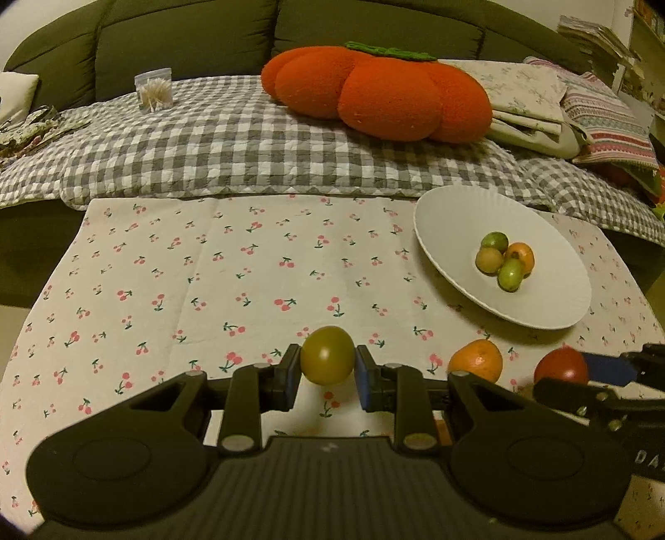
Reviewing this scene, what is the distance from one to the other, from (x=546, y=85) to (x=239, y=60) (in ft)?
2.422

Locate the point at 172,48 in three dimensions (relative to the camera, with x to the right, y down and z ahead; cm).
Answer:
(-42.0, -62.2, 58.1)

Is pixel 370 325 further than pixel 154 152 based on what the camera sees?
No

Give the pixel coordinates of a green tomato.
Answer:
(328, 360)

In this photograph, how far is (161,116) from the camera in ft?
1.215

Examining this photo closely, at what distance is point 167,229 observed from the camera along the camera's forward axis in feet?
0.983

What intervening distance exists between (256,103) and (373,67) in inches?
7.56

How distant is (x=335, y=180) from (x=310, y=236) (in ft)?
0.295

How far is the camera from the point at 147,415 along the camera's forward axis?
63mm

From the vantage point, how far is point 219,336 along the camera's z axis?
0.724ft

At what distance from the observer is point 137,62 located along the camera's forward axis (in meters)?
0.583

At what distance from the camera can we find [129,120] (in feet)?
1.233

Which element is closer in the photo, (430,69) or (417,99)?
(417,99)

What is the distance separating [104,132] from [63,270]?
240mm

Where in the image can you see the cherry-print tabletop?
[208,270]

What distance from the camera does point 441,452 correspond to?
0.188ft

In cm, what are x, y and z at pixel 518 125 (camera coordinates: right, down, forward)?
(38.0, -31.0, 47.9)

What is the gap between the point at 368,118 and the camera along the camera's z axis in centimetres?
31.5

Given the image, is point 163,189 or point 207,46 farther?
point 207,46
